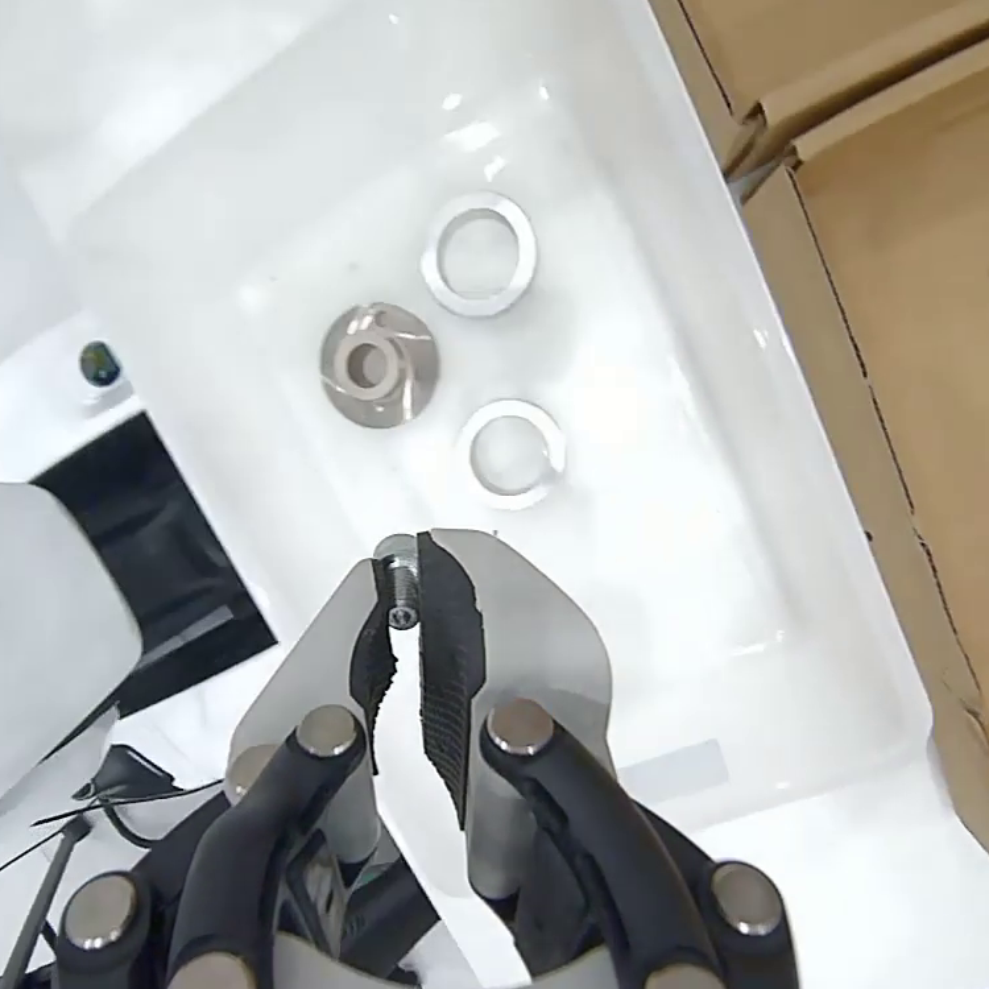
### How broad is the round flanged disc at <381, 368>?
Just about 5.3 centimeters.

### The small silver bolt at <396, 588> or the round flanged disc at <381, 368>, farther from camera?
The round flanged disc is further.

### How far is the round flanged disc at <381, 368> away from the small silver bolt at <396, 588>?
That's roughly 18.2 centimeters.

